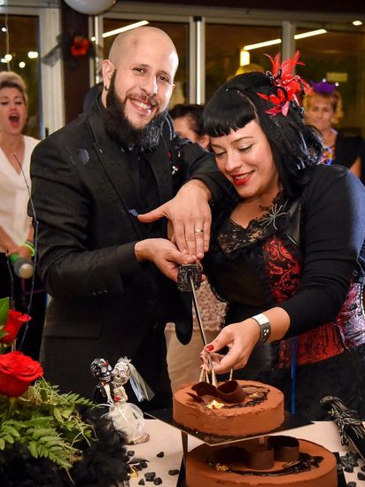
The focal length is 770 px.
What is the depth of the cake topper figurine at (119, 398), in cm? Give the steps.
Edge pixels: (104, 358), (132, 444)
Real size ≈ 19.1 cm
Size in pixels = √((132 − 104)² + (444 − 358)²) = 90 px
Distance from the camera = focal length × real size / size in pixels = 770 × 19.1 / 90 = 163.4 cm
